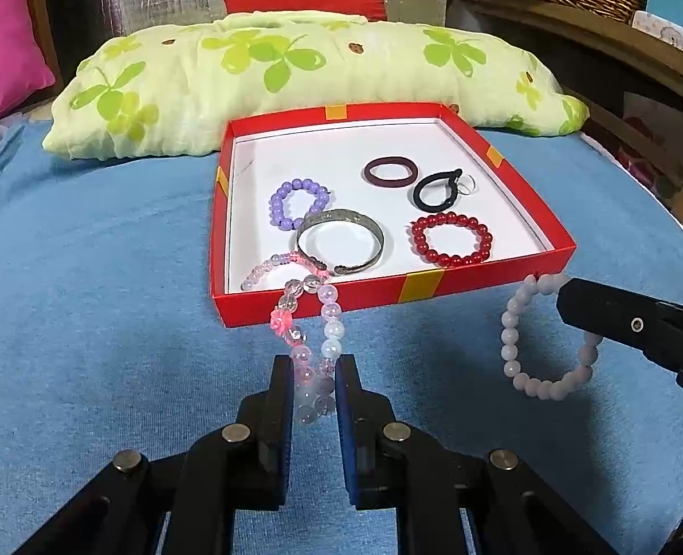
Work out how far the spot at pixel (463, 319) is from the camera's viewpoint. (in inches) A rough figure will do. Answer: 9in
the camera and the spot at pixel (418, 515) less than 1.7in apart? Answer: no
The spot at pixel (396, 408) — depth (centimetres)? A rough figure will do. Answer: 18cm
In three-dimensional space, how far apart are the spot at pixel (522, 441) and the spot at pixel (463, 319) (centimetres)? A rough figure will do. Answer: 9cm
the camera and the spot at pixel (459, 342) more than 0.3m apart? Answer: no
